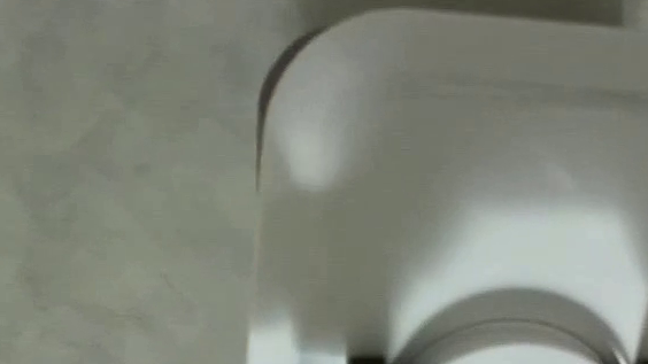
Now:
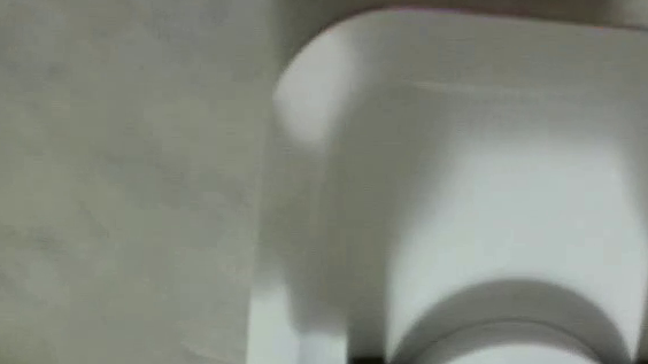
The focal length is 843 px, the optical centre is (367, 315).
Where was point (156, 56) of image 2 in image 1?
[225, 146]
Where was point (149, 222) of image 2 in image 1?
[227, 293]
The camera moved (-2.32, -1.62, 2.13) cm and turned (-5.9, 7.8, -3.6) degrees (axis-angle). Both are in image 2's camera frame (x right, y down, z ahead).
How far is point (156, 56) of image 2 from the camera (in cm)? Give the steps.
Match in image 1: (225, 146)
Lens distortion: small
Without the rotation = (225, 146) rotated by (5.9, -7.8, 3.6) degrees = (112, 33)
Parallax in x = 112 - 156 = -44 px
Pixels from centre = 112 - 367 = -255 px
Depth = (focal length × move right - pixels from centre × move ahead) / parallax = (843 × (-2.32) - (-255) × 2.13) / (-44) = (-1955.76 - (-543.15)) / (-44) = -1412.61 / (-44) = 32.1 cm
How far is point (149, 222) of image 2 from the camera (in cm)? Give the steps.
Match in image 1: (227, 293)
Lens distortion: small
Without the rotation = (227, 293) rotated by (5.9, -7.8, 3.6) degrees = (108, 190)
Parallax in x = 108 - 149 = -41 px
Pixels from centre = 108 - 367 = -259 px
Depth = (focal length × move right - pixels from centre × move ahead) / parallax = (843 × (-2.32) - (-259) × 2.13) / (-41) = (-1955.76 - (-551.67)) / (-41) = -1404.09 / (-41) = 34.2 cm
